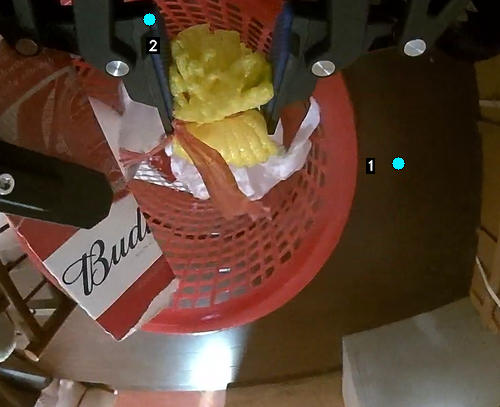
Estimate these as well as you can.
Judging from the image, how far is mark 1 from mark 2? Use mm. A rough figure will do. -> About 756 mm.
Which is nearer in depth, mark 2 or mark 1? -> Mark 2.
